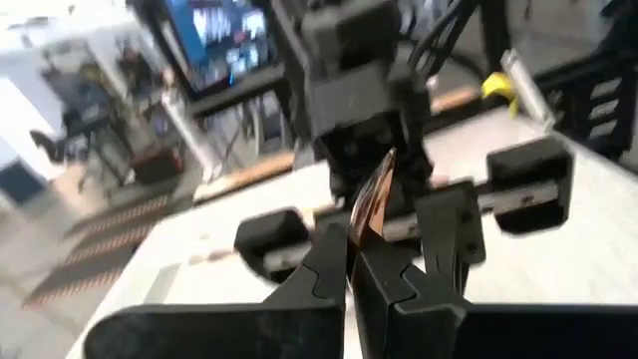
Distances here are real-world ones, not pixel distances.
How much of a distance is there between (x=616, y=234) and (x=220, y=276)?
1.535 ft

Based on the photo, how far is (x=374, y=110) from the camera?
16.1 centimetres

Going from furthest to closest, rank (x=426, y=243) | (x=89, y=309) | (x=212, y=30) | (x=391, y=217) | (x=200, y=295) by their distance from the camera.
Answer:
(x=89, y=309) → (x=212, y=30) → (x=200, y=295) → (x=391, y=217) → (x=426, y=243)

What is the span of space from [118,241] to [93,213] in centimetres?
135.2

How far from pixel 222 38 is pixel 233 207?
0.980 meters

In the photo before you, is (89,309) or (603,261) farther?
(89,309)

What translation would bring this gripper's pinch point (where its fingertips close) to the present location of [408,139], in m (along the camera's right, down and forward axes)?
(0.038, -0.043, 0.069)

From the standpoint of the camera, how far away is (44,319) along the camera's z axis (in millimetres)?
2281

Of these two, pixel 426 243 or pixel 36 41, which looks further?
pixel 36 41

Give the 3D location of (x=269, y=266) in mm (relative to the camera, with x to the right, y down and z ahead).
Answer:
(-32, 51, 196)

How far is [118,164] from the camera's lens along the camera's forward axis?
4.135m

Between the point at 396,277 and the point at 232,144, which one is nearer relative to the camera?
the point at 396,277

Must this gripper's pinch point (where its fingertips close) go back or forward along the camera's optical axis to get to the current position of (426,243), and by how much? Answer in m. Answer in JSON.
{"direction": "forward", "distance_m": 0.049}

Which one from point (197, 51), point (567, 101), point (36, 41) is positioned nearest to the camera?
point (567, 101)

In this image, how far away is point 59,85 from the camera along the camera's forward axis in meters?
3.798

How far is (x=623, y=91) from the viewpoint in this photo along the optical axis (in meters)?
0.592

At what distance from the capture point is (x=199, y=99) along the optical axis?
122.6 cm

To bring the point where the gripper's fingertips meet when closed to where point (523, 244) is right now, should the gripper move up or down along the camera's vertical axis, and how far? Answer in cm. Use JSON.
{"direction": "down", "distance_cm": 4.9}

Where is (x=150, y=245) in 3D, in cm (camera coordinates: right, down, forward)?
(-32.0, 11.8, 59.9)

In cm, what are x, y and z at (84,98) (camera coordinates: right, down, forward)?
(-286.1, -101.9, 385.3)

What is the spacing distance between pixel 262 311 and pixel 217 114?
4.186 ft

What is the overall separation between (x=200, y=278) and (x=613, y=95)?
790mm

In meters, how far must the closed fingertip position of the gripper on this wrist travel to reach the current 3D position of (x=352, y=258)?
0.020

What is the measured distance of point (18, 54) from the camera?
3.892 meters

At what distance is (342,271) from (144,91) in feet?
16.193

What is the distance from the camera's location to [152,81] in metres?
4.255

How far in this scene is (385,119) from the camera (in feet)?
0.544
